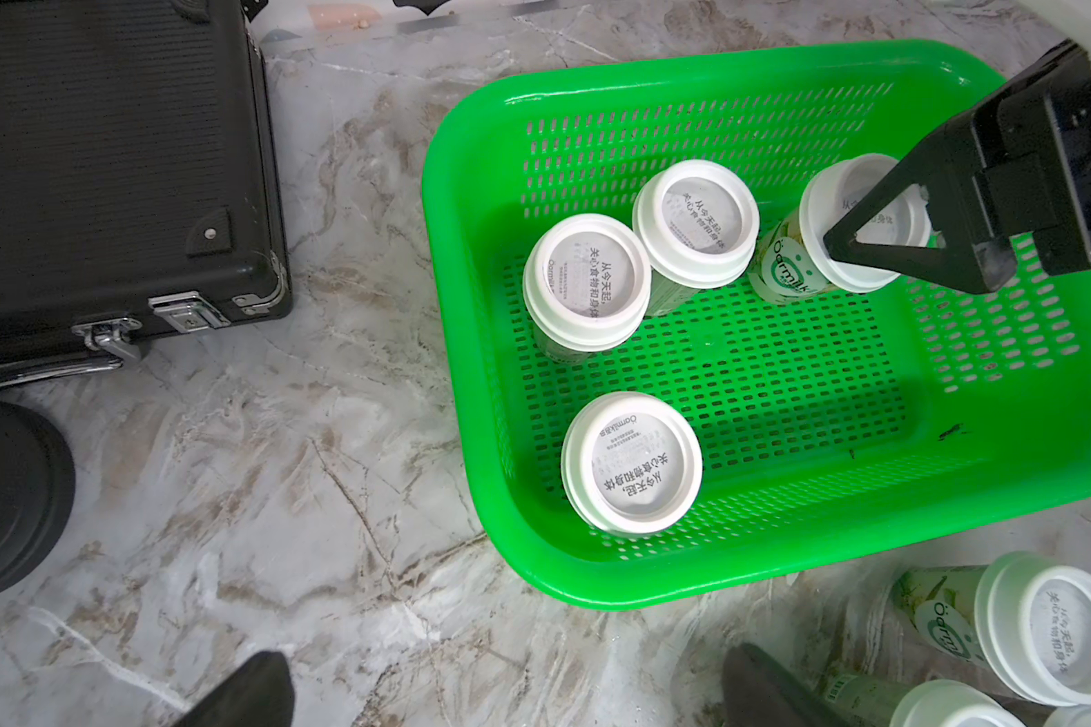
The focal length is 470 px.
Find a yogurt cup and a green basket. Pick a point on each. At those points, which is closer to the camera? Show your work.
Yogurt cup: at (694, 208), depth ≈ 26.8 cm
Green basket: at (915, 412), depth ≈ 33.2 cm
Comparison: 26.8 < 33.2
Answer: yogurt cup
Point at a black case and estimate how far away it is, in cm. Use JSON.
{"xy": [68, 222], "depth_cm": 25.7}
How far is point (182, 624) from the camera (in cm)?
27.3
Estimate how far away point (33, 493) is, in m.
0.268
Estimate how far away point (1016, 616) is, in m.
0.239
